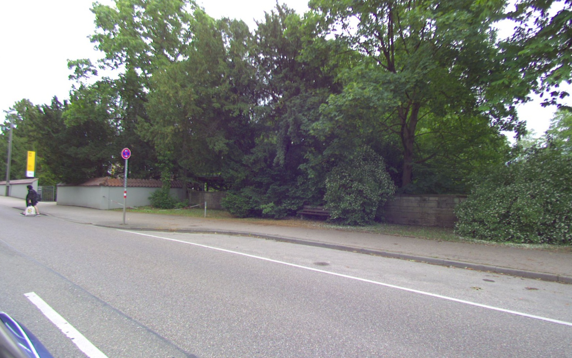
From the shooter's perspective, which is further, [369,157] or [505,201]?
[369,157]

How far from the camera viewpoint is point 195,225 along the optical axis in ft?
43.7

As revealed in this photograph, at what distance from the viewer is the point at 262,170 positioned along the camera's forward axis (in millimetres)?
17551

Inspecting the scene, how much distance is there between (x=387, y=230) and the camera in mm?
11874

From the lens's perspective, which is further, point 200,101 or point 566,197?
point 200,101

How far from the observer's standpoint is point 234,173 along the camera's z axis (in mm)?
16450

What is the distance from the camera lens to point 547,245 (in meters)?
8.78

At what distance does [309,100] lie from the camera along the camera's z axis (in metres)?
13.6

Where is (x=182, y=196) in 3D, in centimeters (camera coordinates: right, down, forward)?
(-773, 127, 2529)

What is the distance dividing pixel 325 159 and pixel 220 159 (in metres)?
8.20

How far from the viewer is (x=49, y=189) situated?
35397 millimetres

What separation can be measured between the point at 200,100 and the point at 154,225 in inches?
241

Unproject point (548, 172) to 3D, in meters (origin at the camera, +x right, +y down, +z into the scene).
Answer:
(7.20, -0.18, 9.05)

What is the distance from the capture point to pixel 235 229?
12112mm

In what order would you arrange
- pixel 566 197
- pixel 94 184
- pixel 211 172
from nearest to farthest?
pixel 566 197
pixel 211 172
pixel 94 184

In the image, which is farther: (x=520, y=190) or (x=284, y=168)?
(x=284, y=168)

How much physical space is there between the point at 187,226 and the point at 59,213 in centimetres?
991

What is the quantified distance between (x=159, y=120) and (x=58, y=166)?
15.1m

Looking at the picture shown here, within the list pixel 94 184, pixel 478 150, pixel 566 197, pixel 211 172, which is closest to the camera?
pixel 566 197

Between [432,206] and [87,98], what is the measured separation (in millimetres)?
19448

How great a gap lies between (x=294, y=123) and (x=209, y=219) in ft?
20.5

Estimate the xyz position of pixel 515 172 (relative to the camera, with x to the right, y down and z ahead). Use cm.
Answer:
(703, -18, 1010)

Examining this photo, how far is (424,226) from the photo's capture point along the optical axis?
12.8 meters
